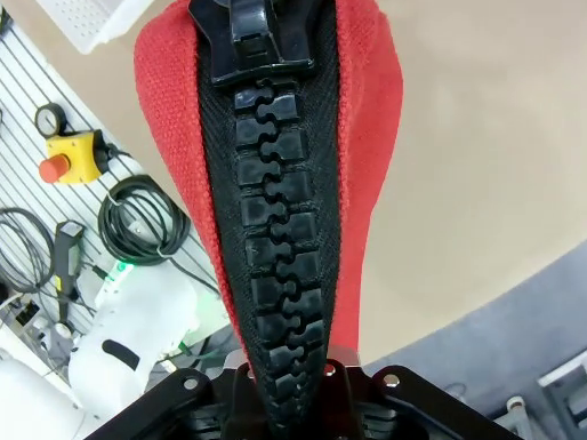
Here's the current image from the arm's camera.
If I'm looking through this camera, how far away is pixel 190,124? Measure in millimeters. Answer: Looks like 75 millimetres.
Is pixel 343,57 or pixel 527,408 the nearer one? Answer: Pixel 343,57 is nearer.
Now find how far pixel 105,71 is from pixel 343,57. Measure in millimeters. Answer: 419 millimetres
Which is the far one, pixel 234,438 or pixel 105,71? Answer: Pixel 105,71 is further.
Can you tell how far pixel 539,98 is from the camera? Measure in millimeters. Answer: 347 millimetres from the camera.
